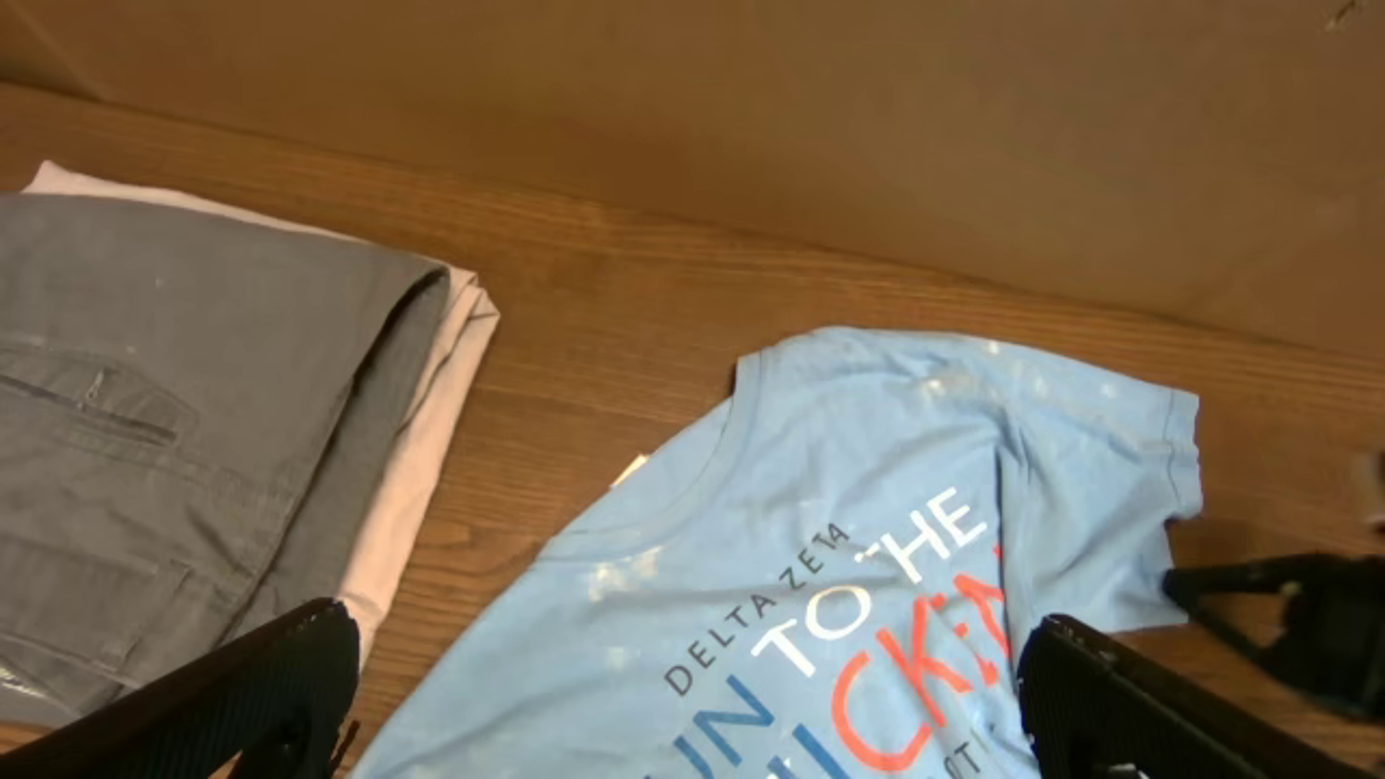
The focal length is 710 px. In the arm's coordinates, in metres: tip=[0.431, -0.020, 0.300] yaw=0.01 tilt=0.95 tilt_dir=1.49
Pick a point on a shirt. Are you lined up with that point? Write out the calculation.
Shirt: pixel (866, 585)
Where the gripper would land if lowered vertically: (617, 730)
Error right in the picture ≈ 0.141 m
Error up in the picture ≈ 0.080 m
Picture right, in the arm's axes = (cos(yaw), sin(yaw)) = (cos(0.01), sin(0.01)) = (1.000, 0.010)
Picture up, in the arm's axes = (-sin(yaw), cos(yaw)) = (-0.010, 1.000)
Move = error right * picture right + error up * picture up = 0.141 * (1.000, 0.010) + 0.080 * (-0.010, 1.000) = (0.140, 0.081) m
New position = tip + move = (0.431, -0.020) + (0.140, 0.081) = (0.571, 0.061) m
Length of the move = sqrt(0.140^2 + 0.081^2) = 0.162 m
Lined up (within 0.02 m)? 0.162 >= 0.02, so no
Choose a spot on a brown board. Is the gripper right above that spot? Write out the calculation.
Brown board: pixel (866, 109)
Where the gripper would land if lowered vertically: (617, 730)
Error right in the picture ≈ 0.118 m
Error up in the picture ≈ 0.318 m
Picture right, in the arm's axes = (cos(yaw), sin(yaw)) = (cos(0.01), sin(0.01)) = (1.000, 0.010)
Picture up, in the arm's axes = (-sin(yaw), cos(yaw)) = (-0.010, 1.000)
Move = error right * picture right + error up * picture up = 0.118 * (1.000, 0.010) + 0.318 * (-0.010, 1.000) = (0.115, 0.319) m
New position = tip + move = (0.431, -0.020) + (0.115, 0.319) = (0.546, 0.299) m
Length of the move = sqrt(0.115^2 + 0.319^2) = 0.339 m
Lined up (within 0.02 m)? 0.339 >= 0.02, so no
